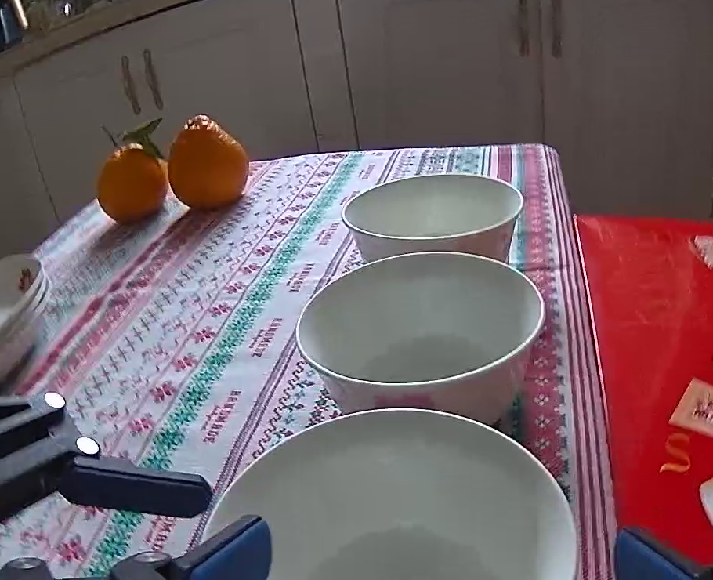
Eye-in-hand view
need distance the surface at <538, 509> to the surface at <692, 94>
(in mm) approx 1156 mm
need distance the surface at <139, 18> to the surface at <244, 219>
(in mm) approx 886 mm
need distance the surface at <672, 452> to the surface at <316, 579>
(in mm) approx 180 mm
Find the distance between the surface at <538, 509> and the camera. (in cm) Looks like 15.0 cm.
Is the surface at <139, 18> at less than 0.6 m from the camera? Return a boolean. False
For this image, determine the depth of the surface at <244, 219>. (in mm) Close to 543 mm.
